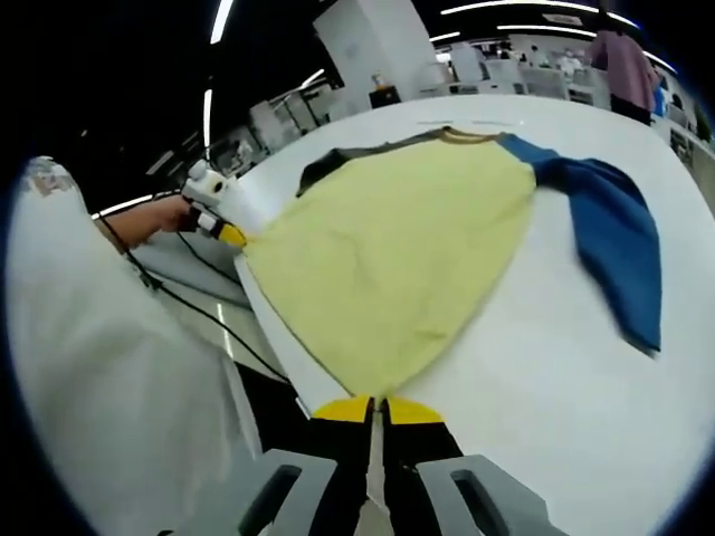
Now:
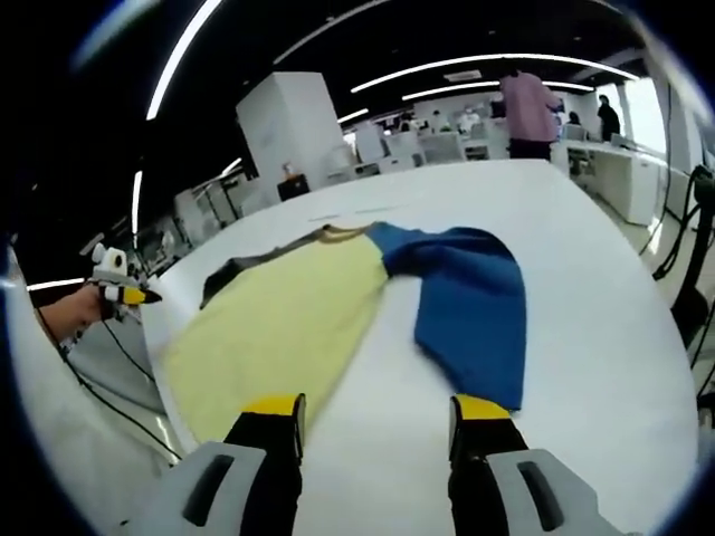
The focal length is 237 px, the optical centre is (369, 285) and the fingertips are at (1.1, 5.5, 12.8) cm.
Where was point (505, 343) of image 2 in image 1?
[649, 282]
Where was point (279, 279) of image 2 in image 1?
[399, 171]
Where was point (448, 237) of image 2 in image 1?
[590, 164]
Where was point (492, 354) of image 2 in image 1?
[641, 289]
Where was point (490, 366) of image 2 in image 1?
[641, 301]
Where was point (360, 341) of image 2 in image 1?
[516, 245]
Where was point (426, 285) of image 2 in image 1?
[574, 203]
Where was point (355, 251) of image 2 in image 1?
[491, 154]
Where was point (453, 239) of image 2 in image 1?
[595, 168]
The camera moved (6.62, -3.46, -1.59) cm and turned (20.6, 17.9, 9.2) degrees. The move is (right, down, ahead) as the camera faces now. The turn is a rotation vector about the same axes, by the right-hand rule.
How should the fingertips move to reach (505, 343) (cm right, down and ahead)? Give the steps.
In image 1: (649, 282)
Lens distortion: too large to triangulate
Depth ≈ 14.3 cm
Right of the camera ≈ 9.5 cm
Down from the camera ≈ 4.0 cm
From the fingertips = (right, down, depth) − fingertips = (9.5, 4.0, 14.3) − (1.1, 5.5, 12.8) = (8.4, -1.5, 1.5) cm
Would the fingertips close on that exact spot? no
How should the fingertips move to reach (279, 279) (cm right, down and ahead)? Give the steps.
In image 1: (399, 171)
Lens distortion: too large to triangulate
Depth ≈ 33.5 cm
Right of the camera ≈ -13.3 cm
Down from the camera ≈ -0.9 cm
From the fingertips = (right, down, depth) − fingertips = (-13.3, -0.9, 33.5) − (1.1, 5.5, 12.8) = (-14.4, -6.4, 20.7) cm
Would the fingertips close on that exact spot? no
